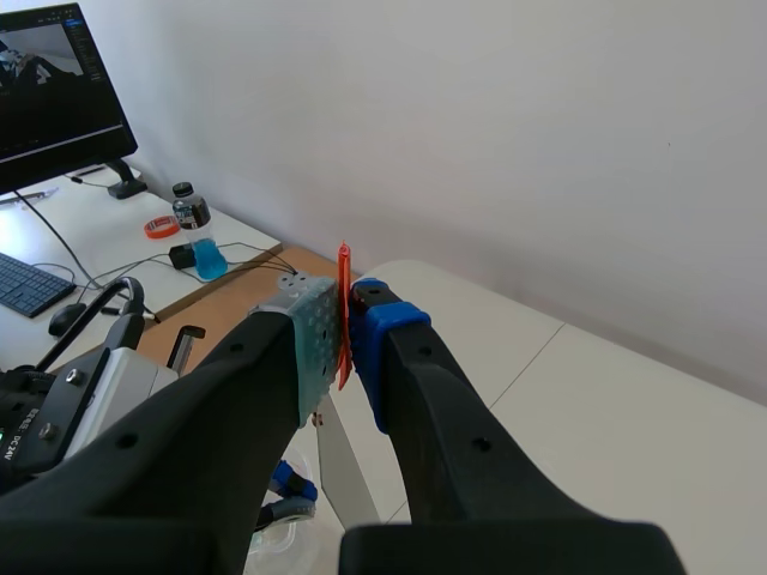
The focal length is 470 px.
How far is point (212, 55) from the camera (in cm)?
100.5
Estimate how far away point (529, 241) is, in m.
0.71
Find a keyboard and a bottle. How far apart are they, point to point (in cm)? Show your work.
Keyboard: at (30, 290), depth ≈ 107.3 cm
Bottle: at (189, 209), depth ≈ 97.6 cm
Difference in the image plane ≈ 45.0 cm
Depth difference = 107.3 - 97.6 = 9.7 cm
Total distance = sqrt(difference in the image plane^2 + depth difference^2) = sqrt(45.0^2 + 9.7^2) = 46.0 cm
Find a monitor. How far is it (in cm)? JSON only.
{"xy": [62, 119], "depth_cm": 117.8}
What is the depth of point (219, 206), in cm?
136.2
